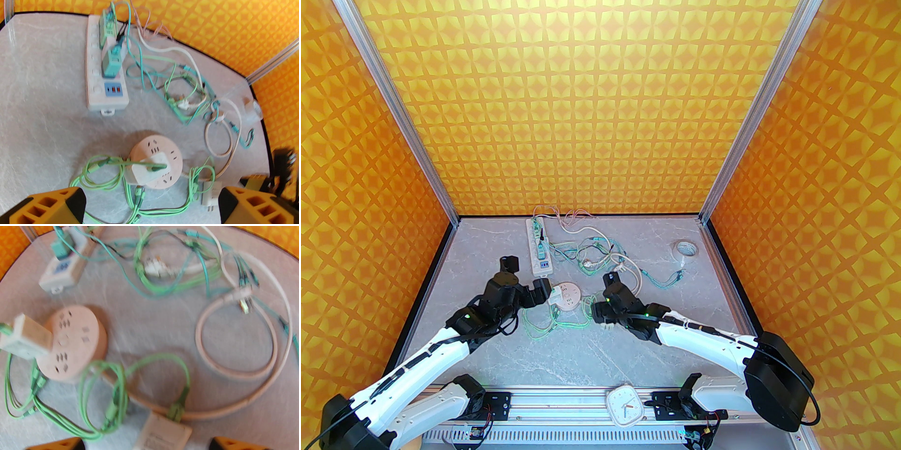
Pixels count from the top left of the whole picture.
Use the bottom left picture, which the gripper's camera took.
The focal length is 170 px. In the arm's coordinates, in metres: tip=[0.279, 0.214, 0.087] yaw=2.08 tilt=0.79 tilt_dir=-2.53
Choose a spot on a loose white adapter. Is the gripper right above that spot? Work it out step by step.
Loose white adapter: at (161, 444)
Going straight down, the gripper lands at: (150, 430)
Error right in the picture ≈ 0.010 m
Error up in the picture ≈ -0.015 m
Picture right, in the arm's axes = (cos(yaw), sin(yaw)) = (cos(2.08), sin(2.08)) = (-0.487, 0.873)
Picture up, in the arm's axes = (-sin(yaw), cos(yaw)) = (-0.873, -0.487)
Move = error right * picture right + error up * picture up = 0.010 * (-0.487, 0.873) + (-0.015) * (-0.873, -0.487) = (0.008, 0.016) m
New position = tip + move = (0.279, 0.214) + (0.008, 0.016) = (0.287, 0.230) m
Distance to move = sqrt(0.008^2 + 0.016^2) = 0.018 m
Lined up (within 0.02 m)? 0.018 < 0.02, so yes
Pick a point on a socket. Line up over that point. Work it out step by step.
Socket: at (80, 341)
Going straight down, the gripper lands at: (150, 430)
Error right in the picture ≈ -0.080 m
Error up in the picture ≈ 0.095 m
Picture right, in the arm's axes = (cos(yaw), sin(yaw)) = (cos(2.08), sin(2.08)) = (-0.487, 0.873)
Picture up, in the arm's axes = (-sin(yaw), cos(yaw)) = (-0.873, -0.487)
Move = error right * picture right + error up * picture up = -0.080 * (-0.487, 0.873) + 0.095 * (-0.873, -0.487) = (-0.044, -0.116) m
New position = tip + move = (0.279, 0.214) + (-0.044, -0.116) = (0.235, 0.098) m
Distance to move = sqrt((-0.044)^2 + (-0.116)^2) = 0.124 m
Lined up before the move (within 0.02 m)? 0.124 >= 0.02, so no
